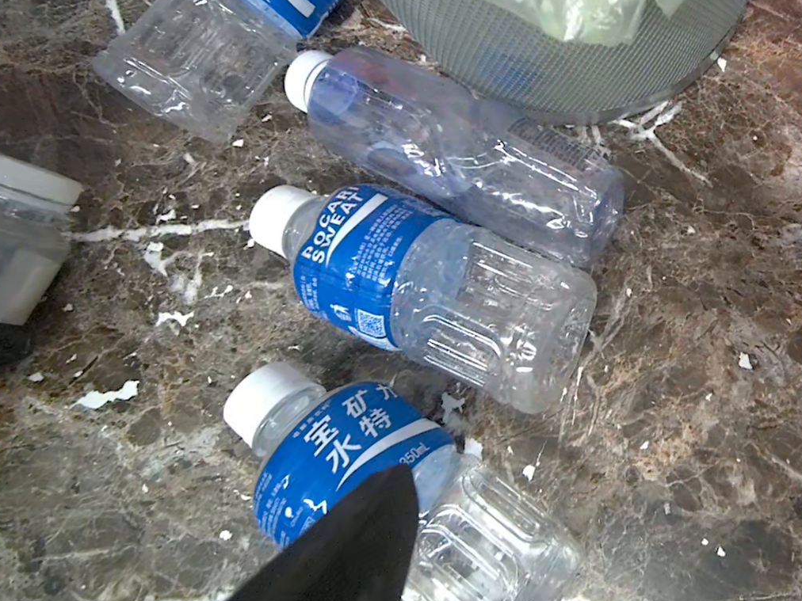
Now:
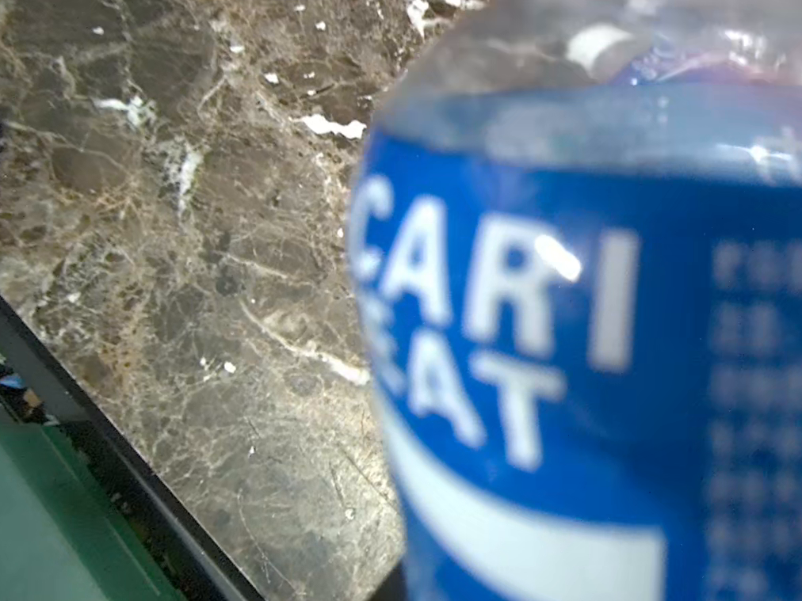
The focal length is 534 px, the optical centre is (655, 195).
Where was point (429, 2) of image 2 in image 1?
[163, 241]
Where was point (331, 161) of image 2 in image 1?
[117, 428]
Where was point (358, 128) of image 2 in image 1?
[132, 387]
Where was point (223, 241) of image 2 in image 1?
[38, 546]
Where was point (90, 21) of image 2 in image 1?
out of view
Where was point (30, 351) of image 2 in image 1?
out of view
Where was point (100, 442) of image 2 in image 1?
out of view
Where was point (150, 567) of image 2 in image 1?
out of view
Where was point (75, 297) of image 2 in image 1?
out of view
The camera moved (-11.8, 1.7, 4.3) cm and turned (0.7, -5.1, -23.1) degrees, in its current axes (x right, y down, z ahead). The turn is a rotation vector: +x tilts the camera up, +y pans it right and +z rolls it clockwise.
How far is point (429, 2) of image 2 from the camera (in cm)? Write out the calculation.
Same point in image 1: (163, 241)
Lens distortion: small, but non-square pixels can throw off triangulation
Depth ≈ 27.7 cm
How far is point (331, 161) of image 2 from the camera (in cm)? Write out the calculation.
Same point in image 1: (117, 428)
Lens distortion: small, but non-square pixels can throw off triangulation
Depth ≈ 24.9 cm
